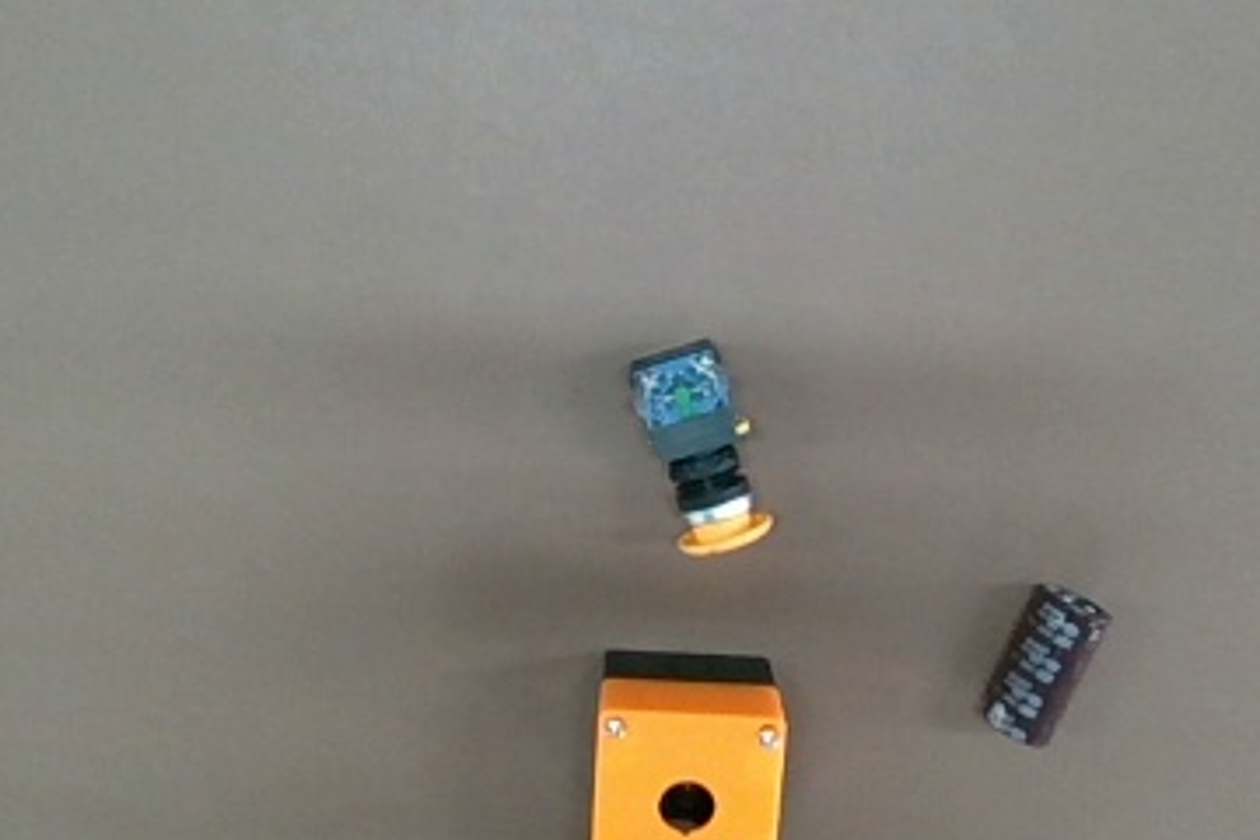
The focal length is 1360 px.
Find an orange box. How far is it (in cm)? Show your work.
Pixel: (691, 736)
Edges: (598, 771), (783, 779)
Apparent span = √((783 - 598)² + (779 - 771)²) = 185 px
Physical span ≈ 7.1 cm
Depth = focal length × physical span / apparent span = 1360 × 7.1 / 185 = 52.2 cm
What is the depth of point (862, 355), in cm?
53.9
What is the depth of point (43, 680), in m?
0.572
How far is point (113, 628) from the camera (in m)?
0.566
